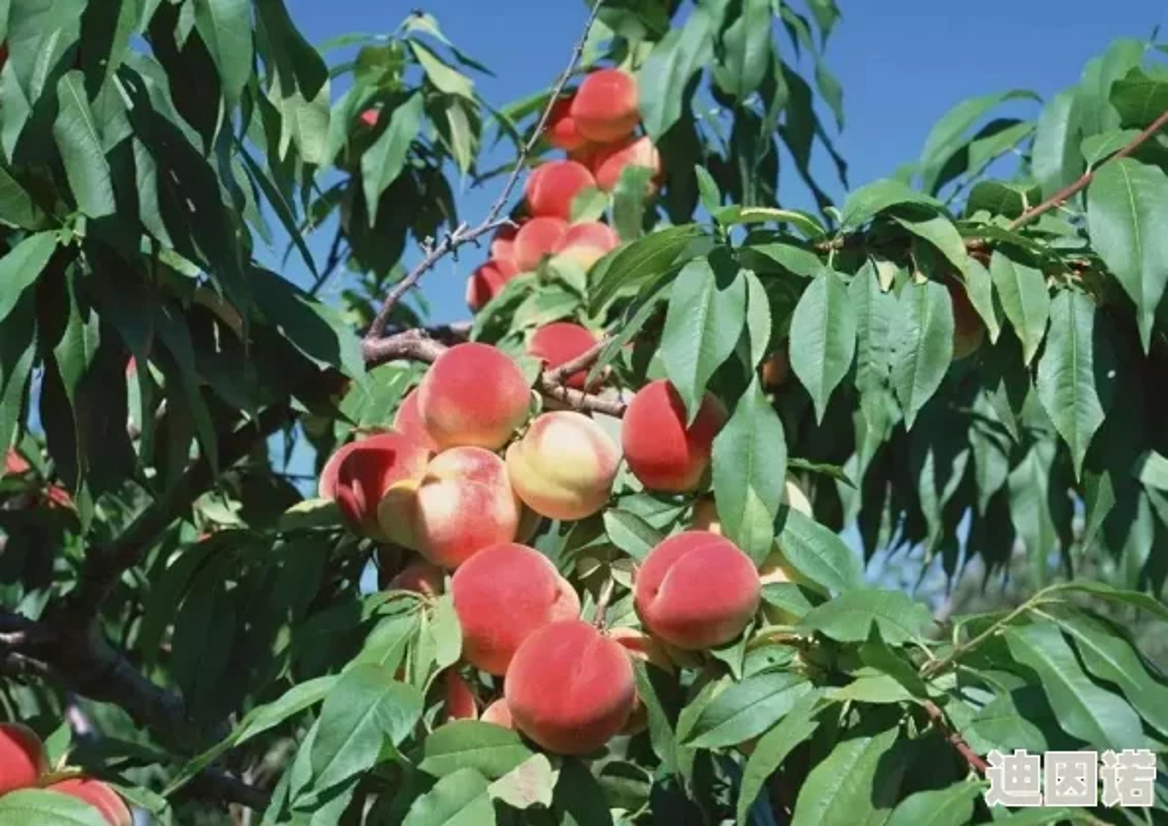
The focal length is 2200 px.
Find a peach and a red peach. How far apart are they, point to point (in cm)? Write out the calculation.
Peach: pixel (453, 508), depth ≈ 123.1 cm
Red peach: pixel (508, 602), depth ≈ 118.2 cm
Gap in the image plane ≈ 5.9 cm
Depth gap = 123.1 − 118.2 = 4.9 cm
Straight-line distance = √(gap in the image plane² + depth gap²) = √(5.9² + 4.9²) = 7.7 cm
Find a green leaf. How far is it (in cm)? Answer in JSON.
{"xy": [750, 472], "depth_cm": 119.8}
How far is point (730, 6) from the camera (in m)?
1.795
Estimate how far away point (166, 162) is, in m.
1.114
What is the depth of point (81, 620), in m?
1.486
